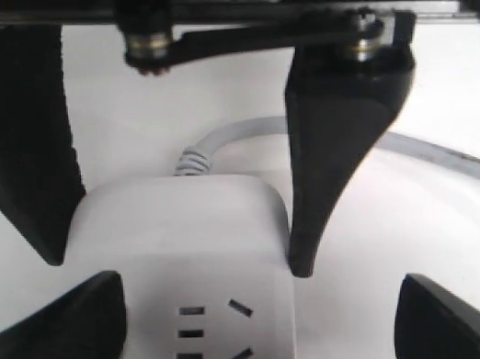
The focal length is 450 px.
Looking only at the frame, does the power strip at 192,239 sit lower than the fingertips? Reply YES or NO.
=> NO
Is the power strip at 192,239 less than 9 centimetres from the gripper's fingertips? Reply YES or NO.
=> YES
